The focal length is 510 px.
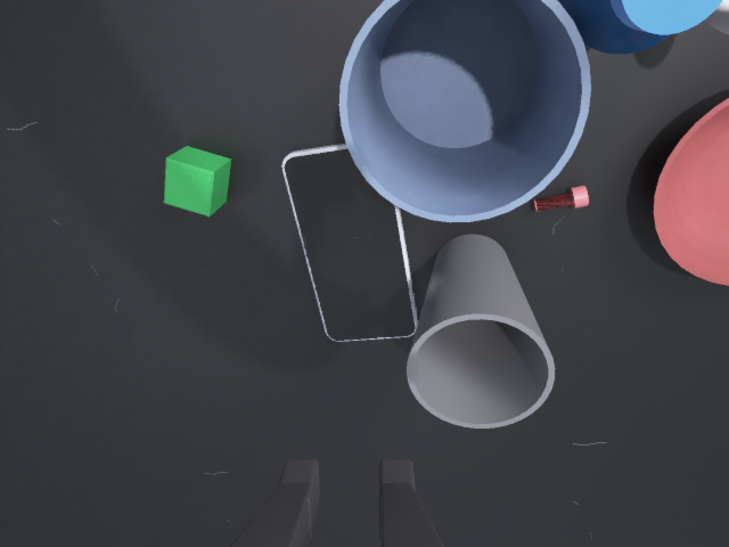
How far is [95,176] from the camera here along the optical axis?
0.354 metres

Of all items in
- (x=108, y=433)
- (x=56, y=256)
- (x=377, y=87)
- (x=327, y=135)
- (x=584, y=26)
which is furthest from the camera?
(x=108, y=433)

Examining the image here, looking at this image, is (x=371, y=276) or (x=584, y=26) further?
(x=371, y=276)

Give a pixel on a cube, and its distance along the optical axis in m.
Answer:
(196, 180), 0.310 m

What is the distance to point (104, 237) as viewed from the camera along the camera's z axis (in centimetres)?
37.7

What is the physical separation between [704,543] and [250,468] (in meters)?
0.400

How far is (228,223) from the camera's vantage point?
0.356 metres

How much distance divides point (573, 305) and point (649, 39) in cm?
20.2

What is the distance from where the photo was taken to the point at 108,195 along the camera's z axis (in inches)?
14.15

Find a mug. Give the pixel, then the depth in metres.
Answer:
[464, 103], 0.291 metres

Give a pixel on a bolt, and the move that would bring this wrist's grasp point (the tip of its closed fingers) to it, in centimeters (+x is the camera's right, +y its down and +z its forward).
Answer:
(565, 199), offset (12.4, -9.9, 16.8)

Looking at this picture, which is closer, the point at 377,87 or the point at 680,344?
the point at 377,87

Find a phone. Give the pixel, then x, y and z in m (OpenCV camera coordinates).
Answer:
(351, 246), at (-0.009, -0.018, 0.341)

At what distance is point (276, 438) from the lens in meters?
0.451

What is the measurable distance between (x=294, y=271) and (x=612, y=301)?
0.218m

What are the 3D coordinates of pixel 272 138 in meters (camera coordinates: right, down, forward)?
(-0.058, -0.085, 0.322)

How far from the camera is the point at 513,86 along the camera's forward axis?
283mm

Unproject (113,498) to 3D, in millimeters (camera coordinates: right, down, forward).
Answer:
(-260, 233, 530)

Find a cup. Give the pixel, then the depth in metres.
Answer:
(477, 352), 0.305 metres

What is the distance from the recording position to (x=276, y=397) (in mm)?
428

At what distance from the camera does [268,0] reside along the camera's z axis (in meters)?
0.285

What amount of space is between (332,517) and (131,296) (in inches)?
11.01
